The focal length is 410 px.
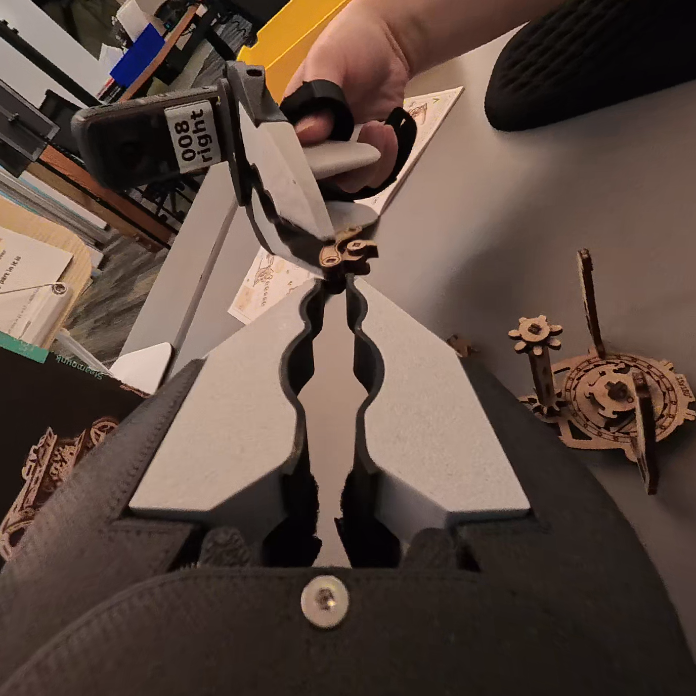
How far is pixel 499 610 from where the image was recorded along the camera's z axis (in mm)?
52

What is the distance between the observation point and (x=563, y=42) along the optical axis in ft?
0.955

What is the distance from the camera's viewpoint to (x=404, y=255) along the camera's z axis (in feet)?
1.057

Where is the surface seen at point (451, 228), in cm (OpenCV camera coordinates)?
(7.7, -9.2, 30.4)

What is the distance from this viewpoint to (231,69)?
193mm

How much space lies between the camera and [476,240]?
28.5 centimetres

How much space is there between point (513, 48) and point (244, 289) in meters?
0.337

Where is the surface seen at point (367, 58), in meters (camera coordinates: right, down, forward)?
(0.011, -0.165, 0.218)

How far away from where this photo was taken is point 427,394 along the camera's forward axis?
0.285ft

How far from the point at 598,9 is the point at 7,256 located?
0.548m

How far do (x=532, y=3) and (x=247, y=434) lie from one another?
30.8 centimetres

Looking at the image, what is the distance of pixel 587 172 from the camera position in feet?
0.833

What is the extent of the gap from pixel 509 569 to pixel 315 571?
0.027m

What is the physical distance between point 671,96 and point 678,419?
0.206m

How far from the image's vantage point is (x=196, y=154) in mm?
249

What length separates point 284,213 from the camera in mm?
161

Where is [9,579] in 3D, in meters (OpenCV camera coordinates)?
(-0.047, 0.032, 0.058)
